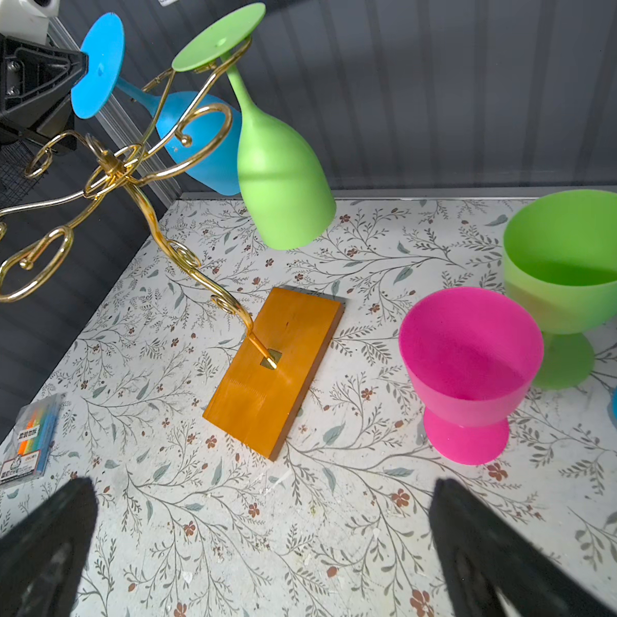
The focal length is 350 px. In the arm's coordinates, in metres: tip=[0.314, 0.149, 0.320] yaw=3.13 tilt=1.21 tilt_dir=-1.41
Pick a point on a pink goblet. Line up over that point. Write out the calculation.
Pink goblet: pixel (472, 348)
Spot straight below the gripper: (403, 577)
Offset right in the picture ≈ 0.103 m
Offset up in the picture ≈ 0.132 m
Picture right, in the arm's axes = (cos(yaw), sin(yaw)) = (cos(3.13), sin(3.13)) = (-1.000, 0.012)
Picture up, in the arm's axes = (-sin(yaw), cos(yaw)) = (-0.012, -1.000)
Move = offset right * picture right + offset up * picture up = 0.103 * (-1.000, 0.012) + 0.132 * (-0.012, -1.000) = (-0.105, -0.131) m
Goal = tip + move = (0.314, 0.149) + (-0.105, -0.131) = (0.209, 0.018) m
Distance to move = sqrt((-0.105)^2 + (-0.131)^2) = 0.168 m
Lined up already (within 0.02 m)? 0.168 >= 0.02, so no
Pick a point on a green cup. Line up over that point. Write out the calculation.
Green cup: pixel (585, 238)
Spot straight below the gripper: (403, 577)
Offset right in the picture ≈ 0.204 m
Offset up in the picture ≈ 0.184 m
Picture right, in the arm's axes = (cos(yaw), sin(yaw)) = (cos(3.13), sin(3.13)) = (-1.000, 0.012)
Picture up, in the arm's axes = (-sin(yaw), cos(yaw)) = (-0.012, -1.000)
Move = offset right * picture right + offset up * picture up = 0.204 * (-1.000, 0.012) + 0.184 * (-0.012, -1.000) = (-0.206, -0.182) m
Goal = tip + move = (0.314, 0.149) + (-0.206, -0.182) = (0.108, -0.033) m
Distance to move = sqrt((-0.206)^2 + (-0.182)^2) = 0.275 m
Lined up already (within 0.02 m)? 0.275 >= 0.02, so no
